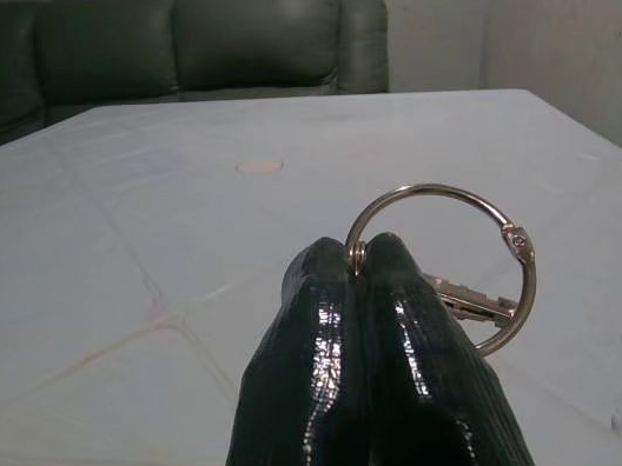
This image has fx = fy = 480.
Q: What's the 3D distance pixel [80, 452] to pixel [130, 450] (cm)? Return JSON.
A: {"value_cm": 1.9}
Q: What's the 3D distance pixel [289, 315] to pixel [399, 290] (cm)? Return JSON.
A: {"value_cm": 1.8}
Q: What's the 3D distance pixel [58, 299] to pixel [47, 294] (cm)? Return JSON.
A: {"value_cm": 1.0}
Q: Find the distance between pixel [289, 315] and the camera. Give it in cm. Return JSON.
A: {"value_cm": 7.1}
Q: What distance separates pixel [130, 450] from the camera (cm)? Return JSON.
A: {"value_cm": 18.6}
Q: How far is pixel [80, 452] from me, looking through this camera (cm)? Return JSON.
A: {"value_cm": 18.6}
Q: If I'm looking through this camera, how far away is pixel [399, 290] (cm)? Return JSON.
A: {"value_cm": 7.4}
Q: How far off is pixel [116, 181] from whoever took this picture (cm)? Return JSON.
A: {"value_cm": 48.2}
